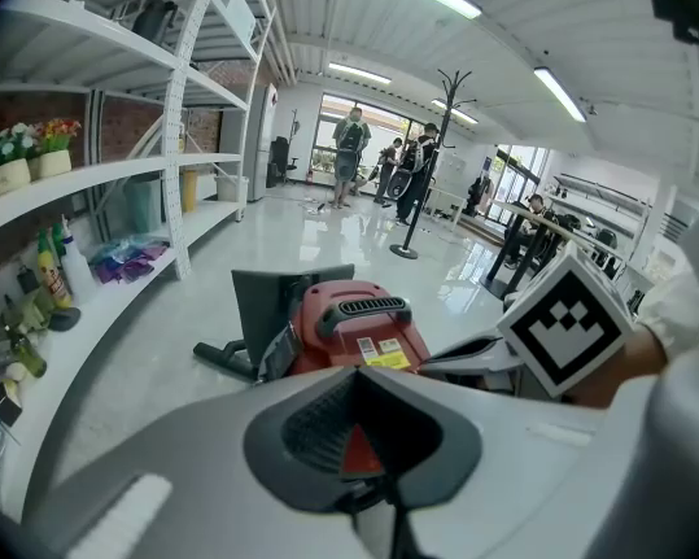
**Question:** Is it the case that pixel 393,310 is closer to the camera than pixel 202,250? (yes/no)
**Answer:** yes

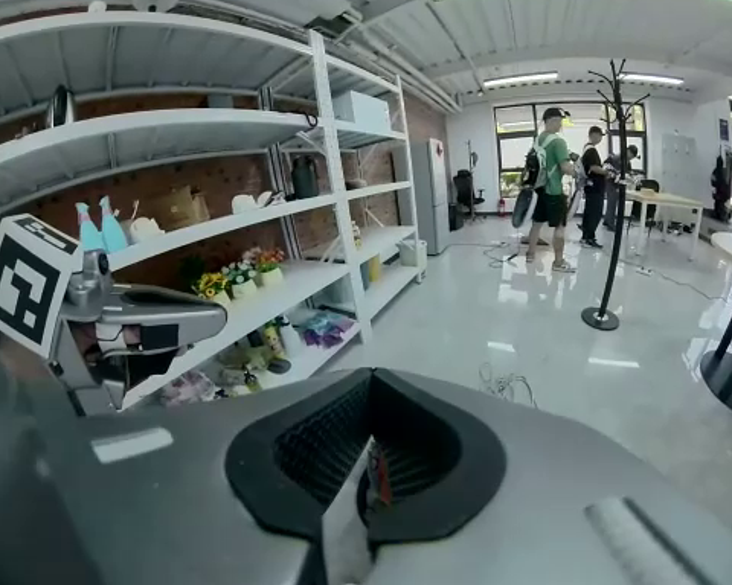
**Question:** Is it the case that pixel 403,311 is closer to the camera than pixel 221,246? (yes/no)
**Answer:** no

